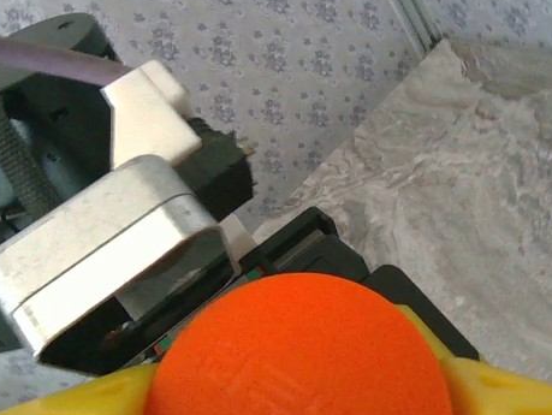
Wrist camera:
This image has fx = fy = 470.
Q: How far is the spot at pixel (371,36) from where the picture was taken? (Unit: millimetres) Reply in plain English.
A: Close to 801mm.
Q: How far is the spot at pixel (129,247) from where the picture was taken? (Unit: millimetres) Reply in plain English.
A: Close to 88mm.
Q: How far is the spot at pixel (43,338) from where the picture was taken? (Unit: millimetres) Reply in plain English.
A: Close to 84mm.
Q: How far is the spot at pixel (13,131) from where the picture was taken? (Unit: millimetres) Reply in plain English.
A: Close to 156mm.
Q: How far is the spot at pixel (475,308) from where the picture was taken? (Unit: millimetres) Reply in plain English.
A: Close to 466mm.
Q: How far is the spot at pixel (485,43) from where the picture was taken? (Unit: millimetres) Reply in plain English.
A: Close to 711mm.
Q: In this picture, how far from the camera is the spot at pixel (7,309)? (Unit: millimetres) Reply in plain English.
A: About 87mm from the camera.
